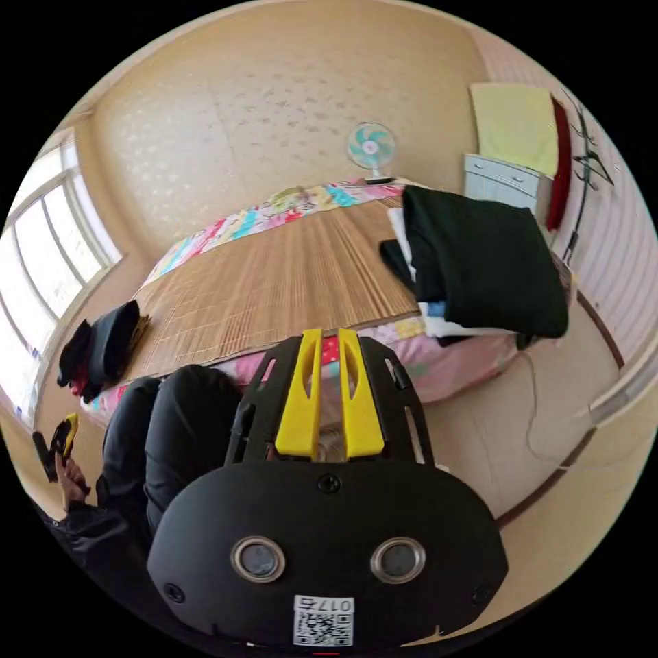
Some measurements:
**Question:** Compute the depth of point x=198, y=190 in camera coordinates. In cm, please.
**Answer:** 111.1 cm

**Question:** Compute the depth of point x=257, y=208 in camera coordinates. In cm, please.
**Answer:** 125.6 cm

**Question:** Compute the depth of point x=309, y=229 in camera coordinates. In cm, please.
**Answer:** 71.4 cm

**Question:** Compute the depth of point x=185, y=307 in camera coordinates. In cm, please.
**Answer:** 55.9 cm

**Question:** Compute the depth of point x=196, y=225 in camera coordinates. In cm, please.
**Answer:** 133.2 cm

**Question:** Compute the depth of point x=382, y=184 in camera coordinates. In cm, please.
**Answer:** 104.4 cm

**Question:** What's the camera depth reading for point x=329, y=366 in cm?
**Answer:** 31.6 cm

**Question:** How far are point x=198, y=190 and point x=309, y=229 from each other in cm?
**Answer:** 136.0 cm

